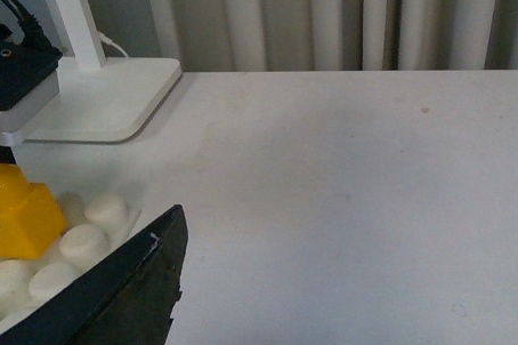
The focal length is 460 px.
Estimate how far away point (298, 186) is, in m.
0.38
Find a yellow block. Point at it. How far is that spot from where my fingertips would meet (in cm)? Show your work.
Where the fingertips would meet: at (363, 217), depth ≈ 10.0 cm
Yellow block: at (8, 206), depth ≈ 26.0 cm
Forward = object depth − fingertip depth = 26.0 − 10.0 = 16.0 cm
Right of the fingertips ≈ -19.3 cm
Down from the fingertips ≈ 3.0 cm
Distance = √(forward² + right² + down²) = √(16.0² + (-19.3)² + 3.0²) = 25.2 cm
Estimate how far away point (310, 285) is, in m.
0.29
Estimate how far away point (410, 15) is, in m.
0.54
